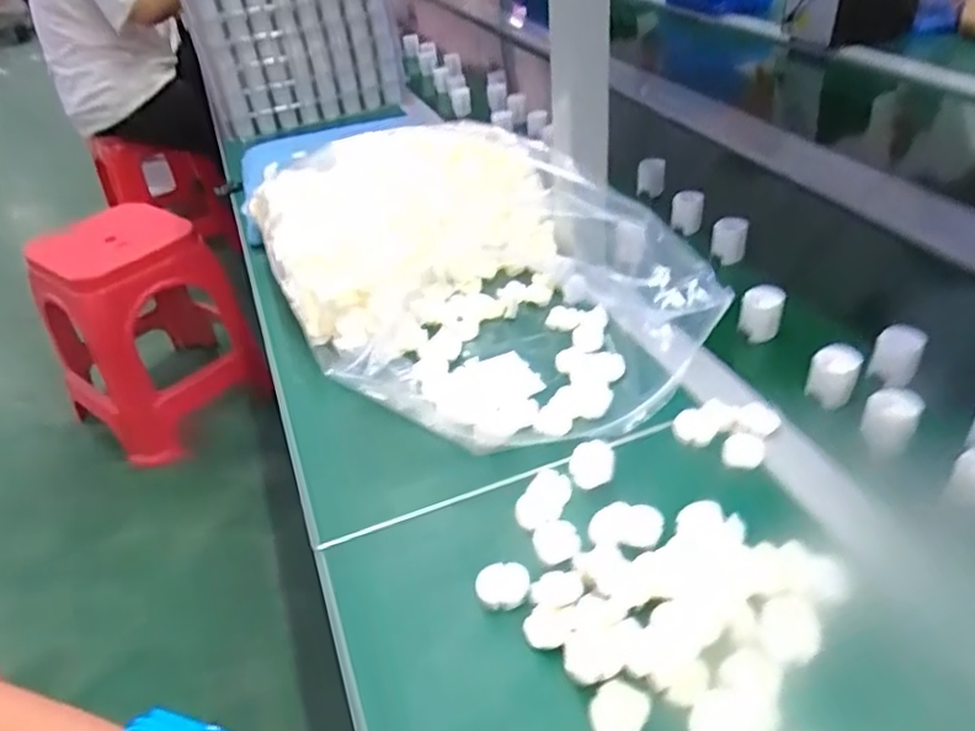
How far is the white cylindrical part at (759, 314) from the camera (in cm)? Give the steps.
Edges: (761, 284), (761, 343)
Actual span ≈ 5.0 cm
Span in pixels = 343 − 284 = 59 px
Focal length ≈ 710 px
Depth = focal length × actual span ÷ span in pixels = 710 × 5.0 ÷ 59 = 60.2 cm
